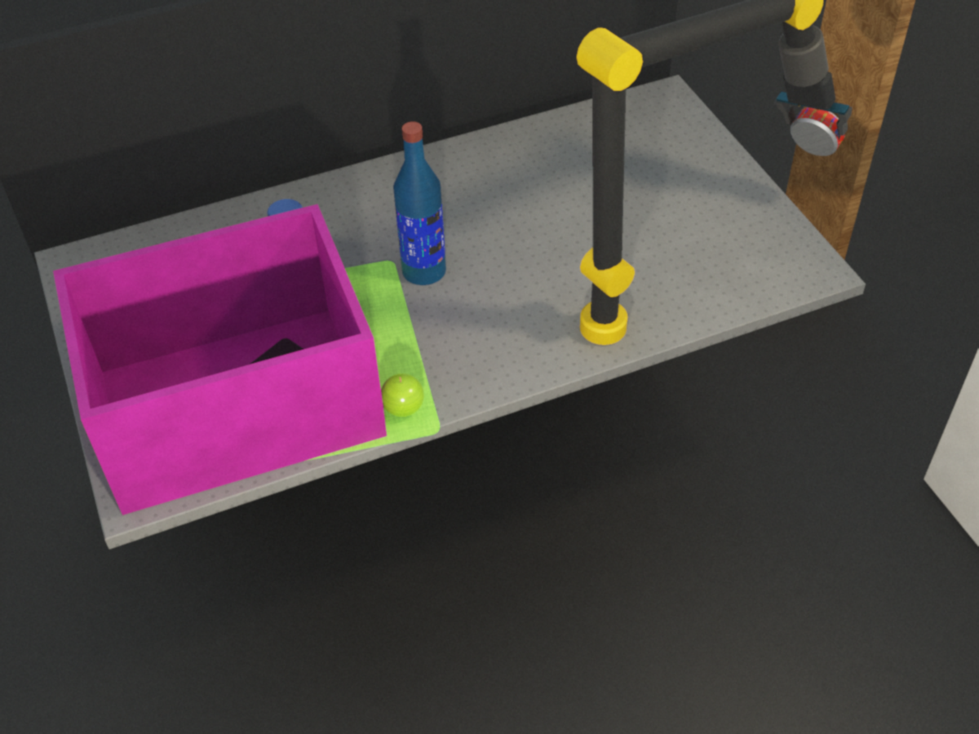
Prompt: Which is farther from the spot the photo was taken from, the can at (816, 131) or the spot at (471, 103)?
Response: spot at (471, 103)

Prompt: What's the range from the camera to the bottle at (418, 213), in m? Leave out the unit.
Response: 1.93

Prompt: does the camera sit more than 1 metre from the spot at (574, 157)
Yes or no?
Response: Yes

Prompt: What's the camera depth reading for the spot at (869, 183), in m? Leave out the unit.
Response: 3.13

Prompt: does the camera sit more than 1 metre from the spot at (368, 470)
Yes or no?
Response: Yes

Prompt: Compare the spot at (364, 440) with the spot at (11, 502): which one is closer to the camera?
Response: spot at (364, 440)

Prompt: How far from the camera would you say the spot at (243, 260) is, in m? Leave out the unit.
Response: 1.87

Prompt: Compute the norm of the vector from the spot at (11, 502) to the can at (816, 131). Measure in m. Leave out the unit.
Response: 1.75

